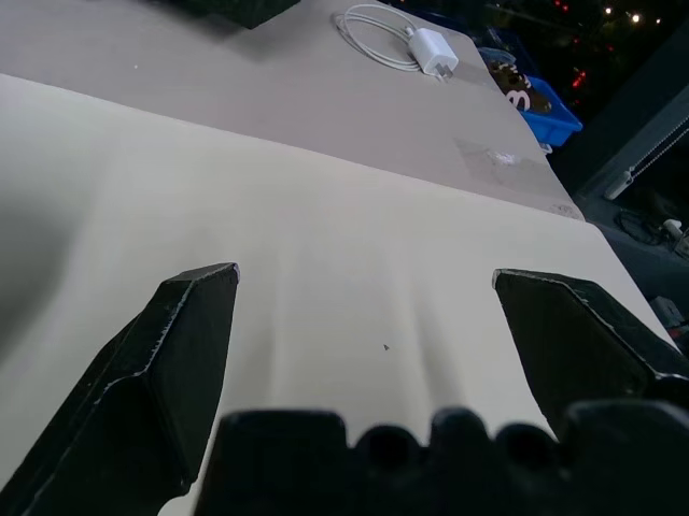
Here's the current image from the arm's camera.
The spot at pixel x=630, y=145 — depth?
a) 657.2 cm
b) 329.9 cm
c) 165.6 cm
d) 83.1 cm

d

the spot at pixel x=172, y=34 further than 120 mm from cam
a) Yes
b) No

a

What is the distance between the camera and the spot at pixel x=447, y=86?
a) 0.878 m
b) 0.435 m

b

